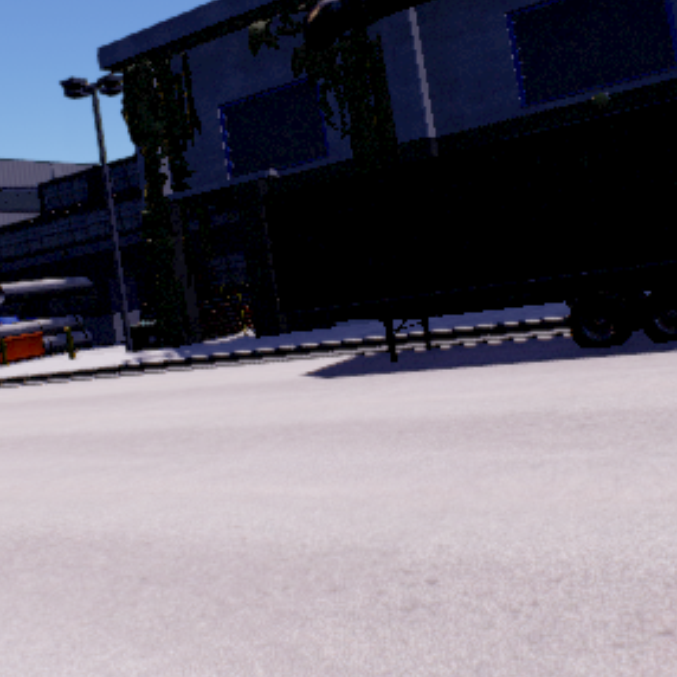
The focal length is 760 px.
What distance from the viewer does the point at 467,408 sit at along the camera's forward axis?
9009mm

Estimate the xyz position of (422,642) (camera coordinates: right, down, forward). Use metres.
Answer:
(0.39, 1.37, 3.74)

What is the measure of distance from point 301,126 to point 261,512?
1859 cm

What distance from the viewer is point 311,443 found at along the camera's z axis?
8.46 meters

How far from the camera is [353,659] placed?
3.70 meters

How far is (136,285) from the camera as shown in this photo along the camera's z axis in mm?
42609

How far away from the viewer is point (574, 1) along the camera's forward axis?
60.0ft

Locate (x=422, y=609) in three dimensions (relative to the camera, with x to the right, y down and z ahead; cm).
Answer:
(43, 133, 408)

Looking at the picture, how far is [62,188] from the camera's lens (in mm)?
46383

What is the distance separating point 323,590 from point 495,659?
1.28 m

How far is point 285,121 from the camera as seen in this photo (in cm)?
2326

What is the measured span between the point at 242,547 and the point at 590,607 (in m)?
2.49

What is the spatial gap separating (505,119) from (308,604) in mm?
17532

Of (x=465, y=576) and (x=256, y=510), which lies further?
(x=256, y=510)

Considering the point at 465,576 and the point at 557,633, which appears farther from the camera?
the point at 465,576

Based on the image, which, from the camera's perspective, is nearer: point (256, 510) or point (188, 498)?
point (256, 510)

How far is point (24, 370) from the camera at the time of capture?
26605 millimetres

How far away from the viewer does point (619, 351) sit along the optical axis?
450 inches

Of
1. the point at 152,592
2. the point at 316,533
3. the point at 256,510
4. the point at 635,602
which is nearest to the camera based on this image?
the point at 635,602

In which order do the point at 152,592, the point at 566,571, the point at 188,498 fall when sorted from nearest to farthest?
the point at 566,571, the point at 152,592, the point at 188,498

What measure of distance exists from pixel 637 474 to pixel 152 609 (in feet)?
11.2

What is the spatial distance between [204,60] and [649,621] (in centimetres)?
2408

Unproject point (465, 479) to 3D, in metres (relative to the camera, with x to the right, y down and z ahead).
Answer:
(1.00, 1.06, 6.21)
